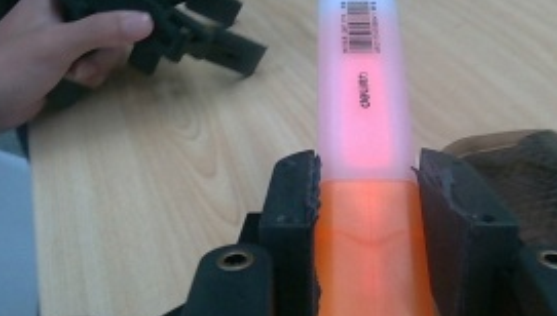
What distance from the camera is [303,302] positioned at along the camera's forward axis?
0.078 m

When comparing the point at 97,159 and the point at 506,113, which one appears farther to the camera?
the point at 97,159

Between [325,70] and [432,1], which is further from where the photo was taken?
[432,1]

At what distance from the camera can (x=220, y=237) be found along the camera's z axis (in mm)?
233

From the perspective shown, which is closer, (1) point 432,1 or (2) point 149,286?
(2) point 149,286

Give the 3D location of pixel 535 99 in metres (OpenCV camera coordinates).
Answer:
(0.156, -0.036, 0.254)

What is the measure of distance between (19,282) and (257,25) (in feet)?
3.253

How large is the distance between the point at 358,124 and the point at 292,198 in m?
0.037

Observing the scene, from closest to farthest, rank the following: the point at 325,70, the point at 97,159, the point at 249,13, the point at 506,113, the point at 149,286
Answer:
the point at 325,70 < the point at 149,286 < the point at 506,113 < the point at 97,159 < the point at 249,13

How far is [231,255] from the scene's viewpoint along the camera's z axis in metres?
0.071

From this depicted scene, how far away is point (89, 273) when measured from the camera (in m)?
0.234

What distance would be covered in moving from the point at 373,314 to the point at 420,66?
24.6 cm

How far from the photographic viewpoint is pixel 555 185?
5.86 inches

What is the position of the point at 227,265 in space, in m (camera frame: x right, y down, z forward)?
(-0.008, 0.017, 0.070)

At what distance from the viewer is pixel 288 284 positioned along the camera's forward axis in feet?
0.252

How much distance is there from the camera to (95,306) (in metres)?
0.220

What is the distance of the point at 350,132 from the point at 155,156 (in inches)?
7.80

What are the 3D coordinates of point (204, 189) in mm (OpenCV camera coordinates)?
(-40, 18, 257)

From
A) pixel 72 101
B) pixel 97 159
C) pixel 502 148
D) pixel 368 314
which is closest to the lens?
pixel 368 314

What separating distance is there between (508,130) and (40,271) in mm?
263

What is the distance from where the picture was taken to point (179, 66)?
350 mm

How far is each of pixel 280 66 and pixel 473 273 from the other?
0.271m

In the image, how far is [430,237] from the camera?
0.279 feet
